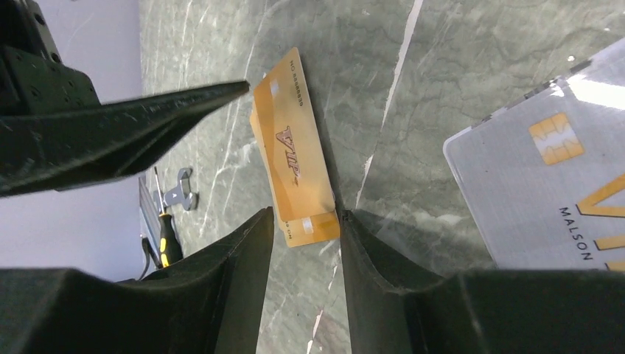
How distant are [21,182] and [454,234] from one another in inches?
5.78

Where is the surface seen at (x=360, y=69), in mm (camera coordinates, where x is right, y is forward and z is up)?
(18, 136, 45)

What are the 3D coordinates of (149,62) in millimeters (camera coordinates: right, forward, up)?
(-240, 452, 161)

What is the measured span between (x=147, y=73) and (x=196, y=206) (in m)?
0.252

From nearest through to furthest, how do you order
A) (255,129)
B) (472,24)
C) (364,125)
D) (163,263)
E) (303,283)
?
(472,24), (364,125), (303,283), (255,129), (163,263)

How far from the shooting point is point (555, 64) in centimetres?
8.2

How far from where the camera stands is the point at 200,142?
1.043 ft

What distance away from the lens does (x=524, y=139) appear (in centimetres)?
8.5

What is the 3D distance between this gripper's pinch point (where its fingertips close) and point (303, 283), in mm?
65

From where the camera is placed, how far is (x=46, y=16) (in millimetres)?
444

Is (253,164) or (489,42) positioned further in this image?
(253,164)

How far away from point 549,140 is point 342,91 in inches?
3.40

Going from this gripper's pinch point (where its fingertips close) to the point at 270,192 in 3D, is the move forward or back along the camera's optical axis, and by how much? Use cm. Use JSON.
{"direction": "forward", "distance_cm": 6.3}

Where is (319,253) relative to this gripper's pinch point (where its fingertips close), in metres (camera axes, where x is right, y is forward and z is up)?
(0.006, 0.026, -0.024)

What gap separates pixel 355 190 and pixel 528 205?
72mm

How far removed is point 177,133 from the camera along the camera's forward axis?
0.171 m

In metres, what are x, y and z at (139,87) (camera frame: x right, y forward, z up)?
(-0.312, 0.554, 0.154)

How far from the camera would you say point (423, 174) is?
0.384 ft

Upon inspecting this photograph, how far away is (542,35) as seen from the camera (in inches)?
3.27

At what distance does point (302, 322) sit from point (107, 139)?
0.149m

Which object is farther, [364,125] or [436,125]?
[364,125]

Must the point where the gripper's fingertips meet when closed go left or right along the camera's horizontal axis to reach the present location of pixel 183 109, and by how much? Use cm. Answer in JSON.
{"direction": "left", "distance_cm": 5.8}

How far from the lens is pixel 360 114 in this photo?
0.139 metres

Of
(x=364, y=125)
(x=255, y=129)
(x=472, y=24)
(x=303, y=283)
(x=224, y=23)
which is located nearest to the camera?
(x=472, y=24)

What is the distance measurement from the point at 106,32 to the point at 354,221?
55.8 cm

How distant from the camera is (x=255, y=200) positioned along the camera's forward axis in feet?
0.760
